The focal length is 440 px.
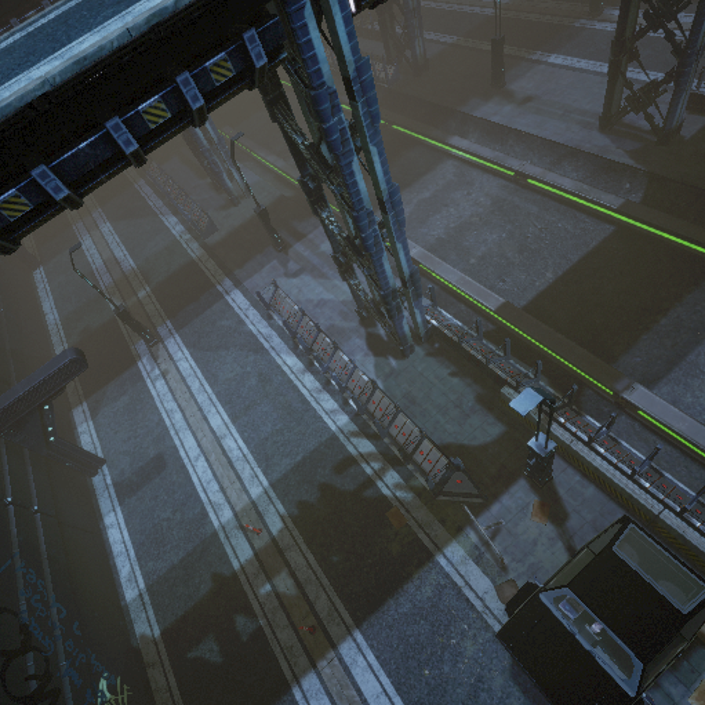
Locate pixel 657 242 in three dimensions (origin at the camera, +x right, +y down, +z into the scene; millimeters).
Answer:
(11599, -4229, 17228)

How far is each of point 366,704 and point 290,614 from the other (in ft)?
9.46

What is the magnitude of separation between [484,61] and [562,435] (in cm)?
2377

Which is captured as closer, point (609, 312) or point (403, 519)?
point (403, 519)

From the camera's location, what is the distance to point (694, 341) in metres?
14.8

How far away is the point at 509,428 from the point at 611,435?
106 inches

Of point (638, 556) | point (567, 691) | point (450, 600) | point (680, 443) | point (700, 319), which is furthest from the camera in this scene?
point (700, 319)

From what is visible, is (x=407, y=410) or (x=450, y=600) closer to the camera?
(x=450, y=600)

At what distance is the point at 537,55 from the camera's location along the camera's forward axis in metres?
24.7

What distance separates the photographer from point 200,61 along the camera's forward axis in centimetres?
721

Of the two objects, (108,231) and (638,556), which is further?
(108,231)

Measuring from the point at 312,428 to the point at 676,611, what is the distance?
10584mm

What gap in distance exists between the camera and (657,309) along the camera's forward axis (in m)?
15.7

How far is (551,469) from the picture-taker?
11.9 metres

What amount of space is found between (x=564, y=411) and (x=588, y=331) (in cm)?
444

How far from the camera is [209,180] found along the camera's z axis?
90.9ft

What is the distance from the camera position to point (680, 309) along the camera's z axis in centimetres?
1551

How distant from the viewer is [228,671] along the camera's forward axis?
12.2 metres

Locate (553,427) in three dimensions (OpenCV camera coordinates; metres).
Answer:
(5.60, 2.07, 12.56)

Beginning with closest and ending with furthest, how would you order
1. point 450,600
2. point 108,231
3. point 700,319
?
point 450,600 → point 700,319 → point 108,231

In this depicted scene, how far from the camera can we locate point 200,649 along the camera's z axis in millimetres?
12704

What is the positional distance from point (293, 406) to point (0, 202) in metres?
11.2

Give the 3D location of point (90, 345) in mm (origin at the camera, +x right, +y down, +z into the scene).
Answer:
(-13290, -362, 21857)
